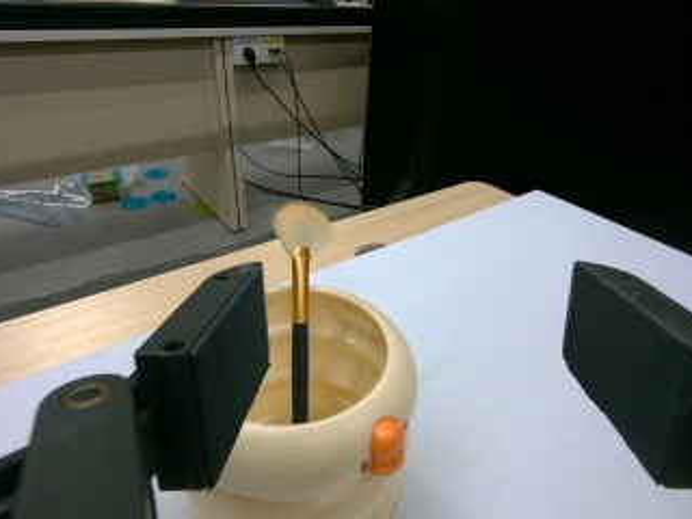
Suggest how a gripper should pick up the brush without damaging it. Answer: Grip it gently by the handle and lift it straight up, keeping clear of the soft bristles.
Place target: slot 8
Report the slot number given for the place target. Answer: Slot 8
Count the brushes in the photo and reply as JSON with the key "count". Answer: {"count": 1}
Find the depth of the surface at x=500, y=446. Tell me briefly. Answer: The surface at x=500, y=446 sits about 26.5 cm away.
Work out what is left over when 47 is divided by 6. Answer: The remainder is 5, because 6 times 7 is 42.
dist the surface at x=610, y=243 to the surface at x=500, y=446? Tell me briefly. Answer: Around 30.1 cm.
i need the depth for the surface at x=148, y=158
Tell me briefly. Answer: 147.0 cm or so.
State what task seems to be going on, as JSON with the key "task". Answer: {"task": "putting a brush into a cup or taking it out"}
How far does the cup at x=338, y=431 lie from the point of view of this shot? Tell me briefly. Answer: It's 15.9 cm away.
